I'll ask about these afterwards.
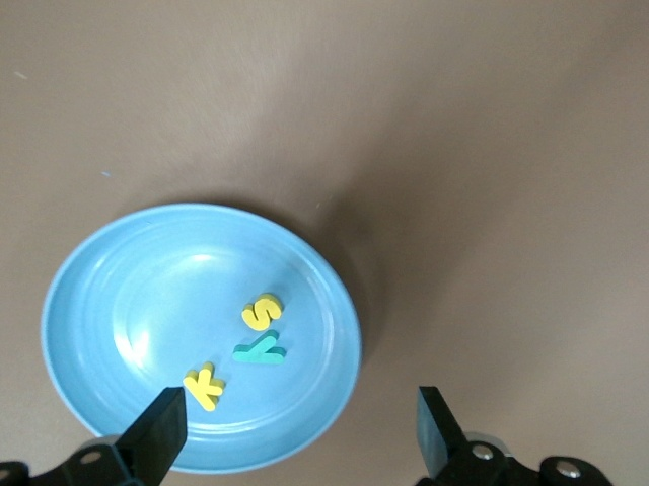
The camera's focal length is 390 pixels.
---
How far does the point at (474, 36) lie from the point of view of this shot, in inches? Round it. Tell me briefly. 9in, roughly.
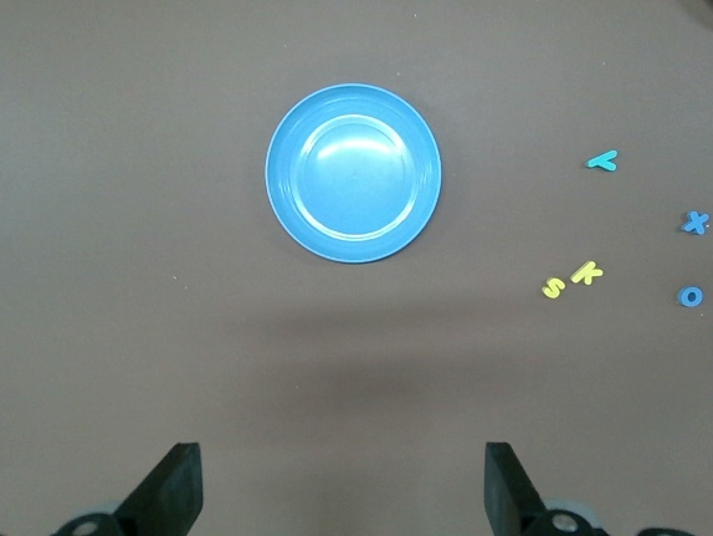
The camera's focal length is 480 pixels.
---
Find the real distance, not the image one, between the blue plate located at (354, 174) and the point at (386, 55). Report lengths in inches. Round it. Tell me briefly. Estimated: 5in.
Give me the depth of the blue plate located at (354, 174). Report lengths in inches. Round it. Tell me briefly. That's 22in.
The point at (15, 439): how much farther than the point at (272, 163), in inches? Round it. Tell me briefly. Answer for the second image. About 4in further away.
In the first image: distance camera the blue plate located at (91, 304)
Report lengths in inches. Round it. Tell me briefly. Maybe 10in.
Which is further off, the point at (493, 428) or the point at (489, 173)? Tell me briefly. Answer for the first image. My answer is the point at (493, 428).
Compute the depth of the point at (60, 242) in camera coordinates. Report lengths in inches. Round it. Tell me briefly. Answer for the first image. The point at (60, 242) sits about 10in away.
